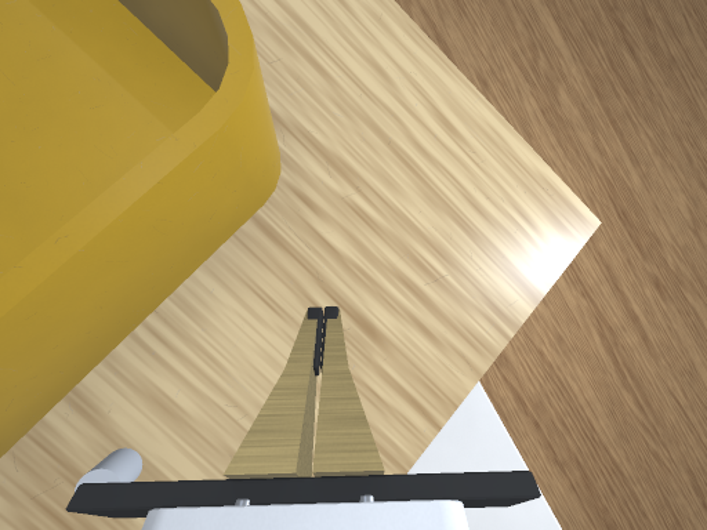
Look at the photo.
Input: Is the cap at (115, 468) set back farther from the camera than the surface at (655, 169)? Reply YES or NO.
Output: NO
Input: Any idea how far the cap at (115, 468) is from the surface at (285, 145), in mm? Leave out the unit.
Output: 182
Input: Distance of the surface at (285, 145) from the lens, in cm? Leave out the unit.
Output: 16.0
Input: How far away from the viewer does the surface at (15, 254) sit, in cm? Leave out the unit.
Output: 13.2
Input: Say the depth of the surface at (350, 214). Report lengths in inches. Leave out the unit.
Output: 6.4
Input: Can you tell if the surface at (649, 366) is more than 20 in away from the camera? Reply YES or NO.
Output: YES
